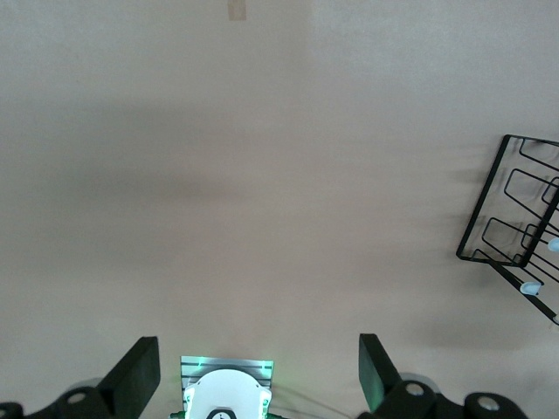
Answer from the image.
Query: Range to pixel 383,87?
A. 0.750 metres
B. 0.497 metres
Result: B.
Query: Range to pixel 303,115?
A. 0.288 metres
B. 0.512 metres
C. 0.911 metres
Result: B.
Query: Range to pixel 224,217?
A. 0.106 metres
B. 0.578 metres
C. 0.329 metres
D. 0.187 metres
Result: B.
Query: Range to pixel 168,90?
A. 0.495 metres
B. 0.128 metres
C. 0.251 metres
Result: A.
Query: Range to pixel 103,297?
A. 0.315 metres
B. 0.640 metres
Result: B.
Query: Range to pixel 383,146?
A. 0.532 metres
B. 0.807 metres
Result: A.
